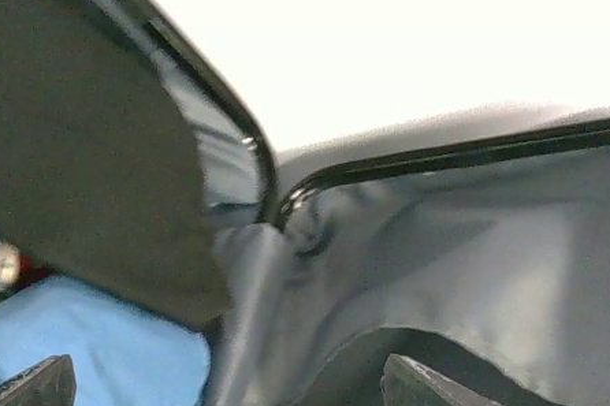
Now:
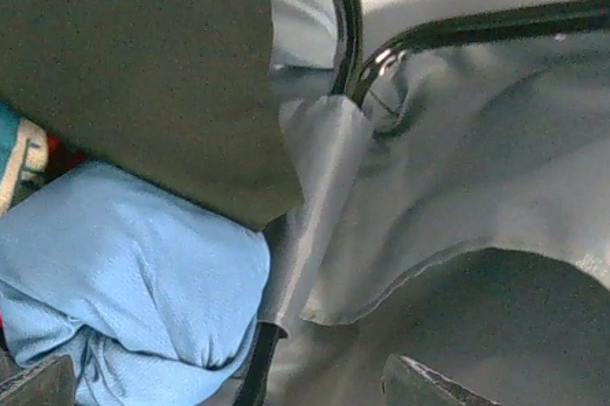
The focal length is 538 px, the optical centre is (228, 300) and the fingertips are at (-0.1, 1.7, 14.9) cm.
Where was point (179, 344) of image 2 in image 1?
out of view
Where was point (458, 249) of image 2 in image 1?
[360, 332]
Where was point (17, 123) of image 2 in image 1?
out of view
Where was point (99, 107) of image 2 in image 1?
[60, 232]
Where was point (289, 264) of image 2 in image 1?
[226, 361]
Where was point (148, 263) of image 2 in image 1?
[98, 350]
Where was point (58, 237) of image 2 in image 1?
[24, 329]
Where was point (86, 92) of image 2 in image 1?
[51, 220]
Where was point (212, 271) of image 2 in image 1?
[155, 360]
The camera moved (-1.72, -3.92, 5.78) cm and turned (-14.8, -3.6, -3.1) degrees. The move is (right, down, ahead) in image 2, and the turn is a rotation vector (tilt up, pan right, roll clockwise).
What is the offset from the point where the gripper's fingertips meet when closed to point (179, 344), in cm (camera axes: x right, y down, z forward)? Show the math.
Match in image 1: out of view, so can't triangulate
Depth by eye ≈ 27.4 cm
Right of the camera = (x - centre x) · depth / focal length = (179 - 228) · 27.4 / 538 = -2.5 cm
Down from the camera = (y - centre y) · depth / focal length = (344 - 300) · 27.4 / 538 = 2.2 cm
From the fingertips = (right, down, depth) - fingertips = (-2.5, 2.2, 27.4) - (-0.1, 1.7, 14.9) = (-2.4, 0.5, 12.5) cm
Is that point where the fingertips would close? no
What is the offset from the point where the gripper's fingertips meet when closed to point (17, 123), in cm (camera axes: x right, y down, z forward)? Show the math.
Match in image 1: out of view, so can't triangulate
Depth by eye ≈ 27.4 cm
Right of the camera = (x - centre x) · depth / focal length = (17 - 228) · 27.4 / 538 = -10.7 cm
Down from the camera = (y - centre y) · depth / focal length = (123 - 300) · 27.4 / 538 = -9.0 cm
From the fingertips = (right, down, depth) - fingertips = (-10.7, -9.0, 27.4) - (-0.1, 1.7, 14.9) = (-10.6, -10.7, 12.5) cm
Is that point where the fingertips would close? no
